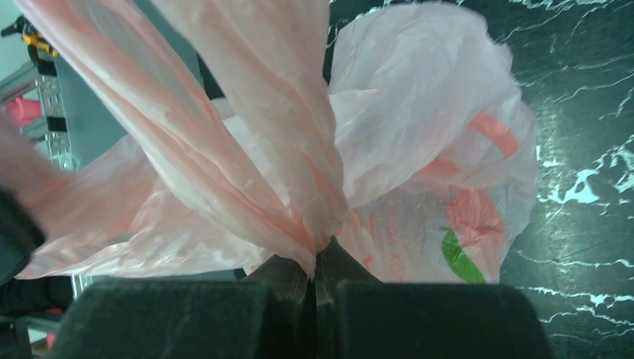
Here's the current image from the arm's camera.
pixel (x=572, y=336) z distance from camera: 275 millimeters
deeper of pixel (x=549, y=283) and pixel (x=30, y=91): Pixel (x=30, y=91)
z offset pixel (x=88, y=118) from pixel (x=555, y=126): 322 millimeters
